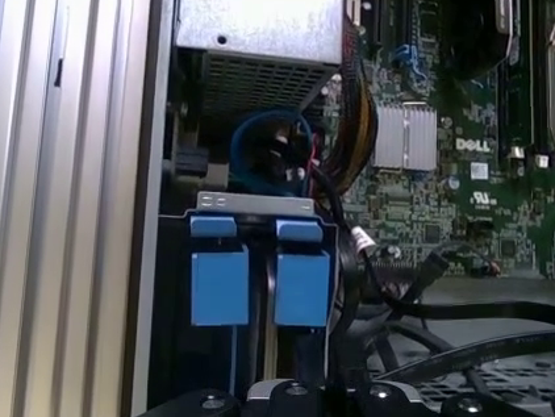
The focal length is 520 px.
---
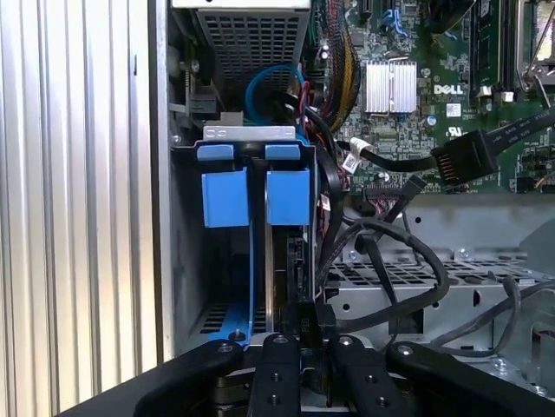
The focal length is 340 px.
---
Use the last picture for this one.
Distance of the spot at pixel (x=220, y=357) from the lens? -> 106 mm.
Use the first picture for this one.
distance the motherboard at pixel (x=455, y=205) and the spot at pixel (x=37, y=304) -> 279 mm.
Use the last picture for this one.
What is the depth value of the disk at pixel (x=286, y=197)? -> 164 mm.
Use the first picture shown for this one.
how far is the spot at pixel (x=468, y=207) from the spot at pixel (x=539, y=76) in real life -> 111 mm.
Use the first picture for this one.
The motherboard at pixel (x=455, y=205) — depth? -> 355 mm.
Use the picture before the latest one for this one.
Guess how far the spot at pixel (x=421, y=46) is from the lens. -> 358 mm.
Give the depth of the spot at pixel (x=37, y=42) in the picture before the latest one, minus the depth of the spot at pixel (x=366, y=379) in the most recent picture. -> 242 mm.
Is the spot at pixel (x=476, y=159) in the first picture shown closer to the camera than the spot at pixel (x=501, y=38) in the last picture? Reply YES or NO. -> NO.
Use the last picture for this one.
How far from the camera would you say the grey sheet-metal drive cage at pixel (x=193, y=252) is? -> 206 mm.
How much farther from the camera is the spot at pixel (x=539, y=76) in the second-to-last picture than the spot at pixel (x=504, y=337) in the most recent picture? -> 189 mm.
